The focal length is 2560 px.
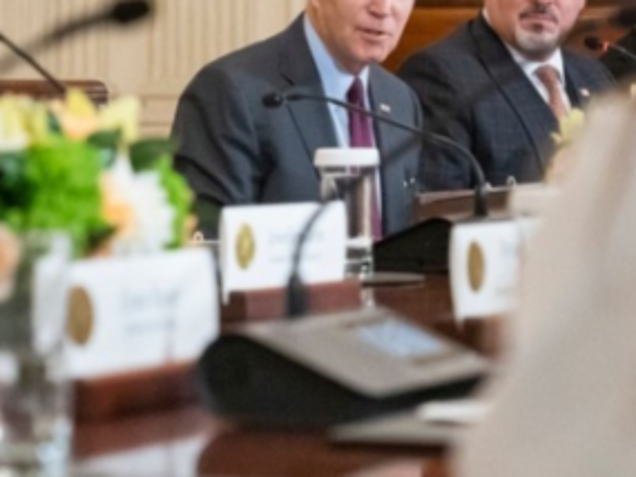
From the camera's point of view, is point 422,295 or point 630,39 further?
point 630,39

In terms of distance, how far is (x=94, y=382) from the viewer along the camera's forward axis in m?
2.15

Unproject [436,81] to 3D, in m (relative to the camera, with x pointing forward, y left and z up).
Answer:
(5.75, -0.27, 0.35)

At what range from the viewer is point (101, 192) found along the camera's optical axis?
225 cm

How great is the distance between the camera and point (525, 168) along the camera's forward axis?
5.53m

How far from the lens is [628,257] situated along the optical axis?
124cm

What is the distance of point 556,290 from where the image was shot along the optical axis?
1.26m

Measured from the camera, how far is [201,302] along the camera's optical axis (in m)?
2.33

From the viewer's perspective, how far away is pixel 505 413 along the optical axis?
1.28m

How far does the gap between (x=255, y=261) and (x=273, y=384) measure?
827mm

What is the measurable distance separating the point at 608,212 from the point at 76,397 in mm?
980

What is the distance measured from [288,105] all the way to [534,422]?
3.54 m

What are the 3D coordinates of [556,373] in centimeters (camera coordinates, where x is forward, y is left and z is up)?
(126, -12, -7)

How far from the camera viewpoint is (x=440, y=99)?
567 centimetres

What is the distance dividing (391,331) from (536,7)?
3649mm

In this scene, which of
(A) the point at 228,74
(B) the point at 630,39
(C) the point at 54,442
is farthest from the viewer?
(B) the point at 630,39

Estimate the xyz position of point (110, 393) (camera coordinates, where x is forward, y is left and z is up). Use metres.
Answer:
(2.17, 0.18, -0.13)

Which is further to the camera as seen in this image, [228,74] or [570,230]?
[228,74]

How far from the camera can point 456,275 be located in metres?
2.91

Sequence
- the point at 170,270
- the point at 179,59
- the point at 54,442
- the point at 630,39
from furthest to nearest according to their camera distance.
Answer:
the point at 179,59, the point at 630,39, the point at 170,270, the point at 54,442

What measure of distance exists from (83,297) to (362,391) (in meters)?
0.26

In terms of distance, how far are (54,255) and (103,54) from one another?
6264 mm

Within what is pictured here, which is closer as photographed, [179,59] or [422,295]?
[422,295]
